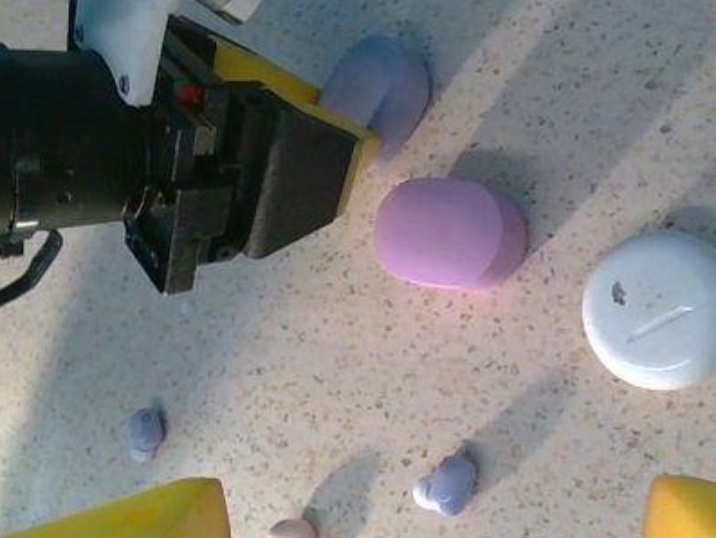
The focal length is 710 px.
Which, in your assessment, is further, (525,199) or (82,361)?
(82,361)

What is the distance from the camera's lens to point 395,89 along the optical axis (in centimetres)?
28.4

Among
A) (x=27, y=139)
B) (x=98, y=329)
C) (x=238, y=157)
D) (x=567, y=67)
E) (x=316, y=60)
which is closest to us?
(x=27, y=139)

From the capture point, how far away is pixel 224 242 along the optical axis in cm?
24.5

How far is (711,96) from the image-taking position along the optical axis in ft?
0.729

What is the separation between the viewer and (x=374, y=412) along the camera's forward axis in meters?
0.299

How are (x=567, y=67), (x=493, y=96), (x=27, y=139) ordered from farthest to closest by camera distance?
(x=493, y=96) → (x=567, y=67) → (x=27, y=139)

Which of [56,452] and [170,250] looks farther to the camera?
[56,452]

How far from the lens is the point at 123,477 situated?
1.349ft

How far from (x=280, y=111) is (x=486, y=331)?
4.39 inches

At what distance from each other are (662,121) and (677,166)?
1.7cm

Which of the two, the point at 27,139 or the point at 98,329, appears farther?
the point at 98,329

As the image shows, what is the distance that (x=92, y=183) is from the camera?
8.66 inches

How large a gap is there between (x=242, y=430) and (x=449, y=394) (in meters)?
0.123

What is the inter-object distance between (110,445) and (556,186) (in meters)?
0.303

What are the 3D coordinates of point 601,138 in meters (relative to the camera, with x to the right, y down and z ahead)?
(0.088, -0.047, 0.247)

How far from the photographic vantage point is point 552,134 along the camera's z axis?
26.0 cm

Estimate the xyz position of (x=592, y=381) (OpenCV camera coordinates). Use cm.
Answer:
(8.0, 3.9, 23.7)

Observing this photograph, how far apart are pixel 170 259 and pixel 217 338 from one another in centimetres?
15.4

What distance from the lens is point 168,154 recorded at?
21.5 centimetres

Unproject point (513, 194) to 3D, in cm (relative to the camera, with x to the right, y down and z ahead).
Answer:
(6.0, -2.9, 26.8)

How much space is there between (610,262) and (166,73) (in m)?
0.151

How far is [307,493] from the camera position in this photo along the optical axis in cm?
31.7
